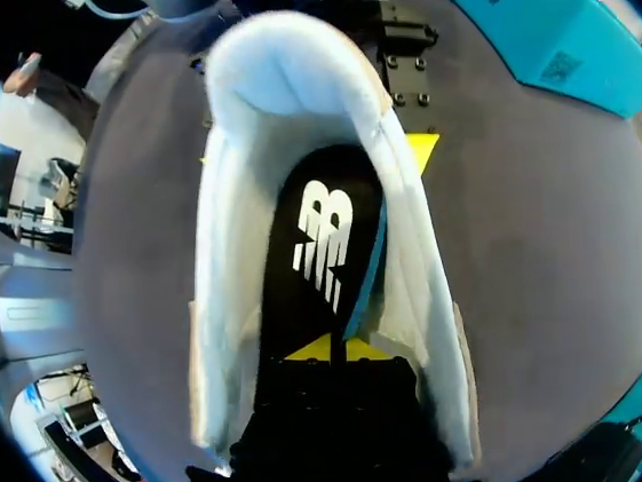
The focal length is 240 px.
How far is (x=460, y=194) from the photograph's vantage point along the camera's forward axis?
140mm

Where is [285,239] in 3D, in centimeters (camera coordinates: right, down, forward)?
(-1.7, -0.1, 11.8)

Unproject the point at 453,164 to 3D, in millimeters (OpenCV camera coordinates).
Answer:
(91, -54, 143)

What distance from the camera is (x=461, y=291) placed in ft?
0.439

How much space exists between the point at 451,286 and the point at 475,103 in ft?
0.489

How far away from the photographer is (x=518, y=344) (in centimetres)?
11.9

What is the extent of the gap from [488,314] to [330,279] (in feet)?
0.368

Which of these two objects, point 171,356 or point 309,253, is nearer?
point 309,253

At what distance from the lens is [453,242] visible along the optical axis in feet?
0.454

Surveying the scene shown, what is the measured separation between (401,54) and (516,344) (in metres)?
0.198

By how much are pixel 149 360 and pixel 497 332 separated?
1.010 feet

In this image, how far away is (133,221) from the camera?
0.646 feet

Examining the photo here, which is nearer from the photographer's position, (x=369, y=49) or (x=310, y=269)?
(x=310, y=269)

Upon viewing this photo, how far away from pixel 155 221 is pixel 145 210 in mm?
23

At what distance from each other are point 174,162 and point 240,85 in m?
0.183

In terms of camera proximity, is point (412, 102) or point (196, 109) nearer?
point (412, 102)

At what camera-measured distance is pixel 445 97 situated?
0.149 metres

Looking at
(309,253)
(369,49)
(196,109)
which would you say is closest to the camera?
(309,253)

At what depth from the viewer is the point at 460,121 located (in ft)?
0.475

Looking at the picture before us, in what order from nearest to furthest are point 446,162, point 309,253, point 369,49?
point 309,253
point 446,162
point 369,49

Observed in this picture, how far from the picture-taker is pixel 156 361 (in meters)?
0.175

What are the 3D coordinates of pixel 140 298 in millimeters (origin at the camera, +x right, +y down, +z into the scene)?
(-181, 55, 185)

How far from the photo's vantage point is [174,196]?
18.6 cm
